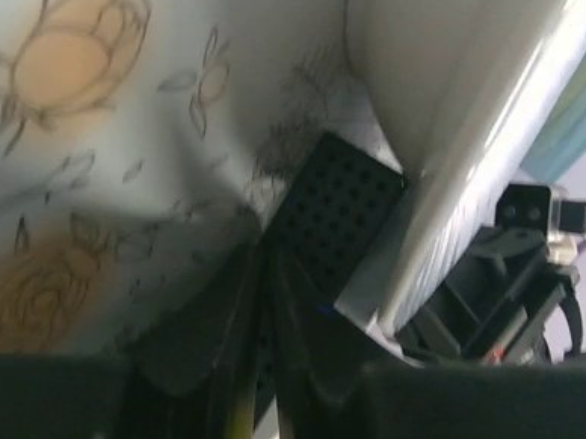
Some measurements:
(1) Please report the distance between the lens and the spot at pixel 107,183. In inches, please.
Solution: 3
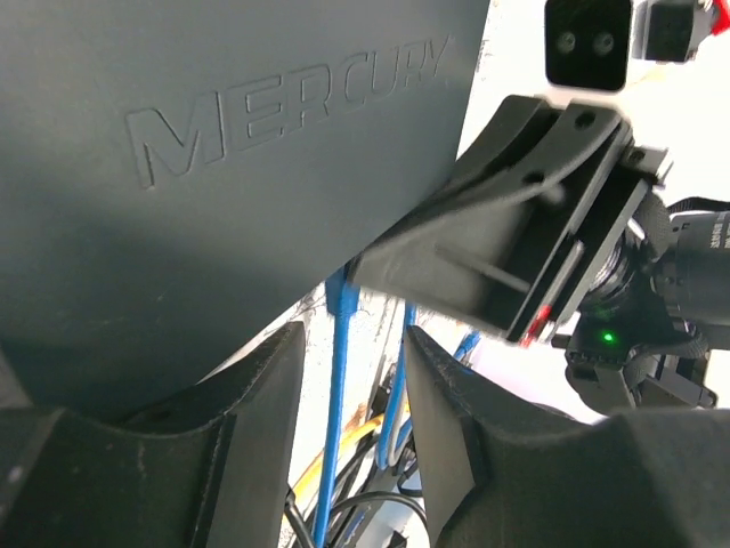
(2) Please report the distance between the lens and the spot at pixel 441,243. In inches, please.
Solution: 7
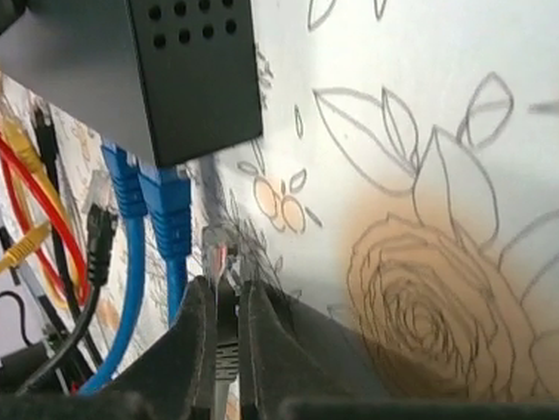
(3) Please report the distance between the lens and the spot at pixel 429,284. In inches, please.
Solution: 4
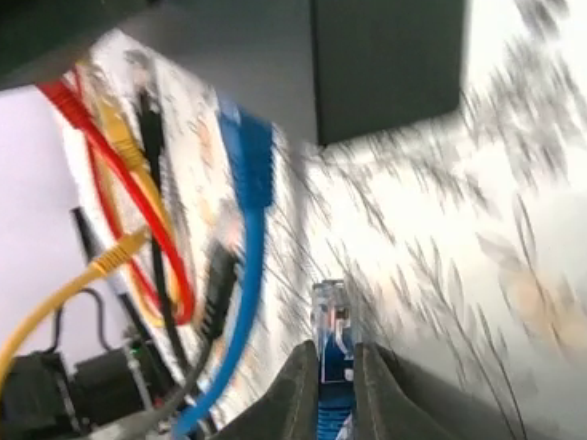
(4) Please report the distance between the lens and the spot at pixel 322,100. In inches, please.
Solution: 3
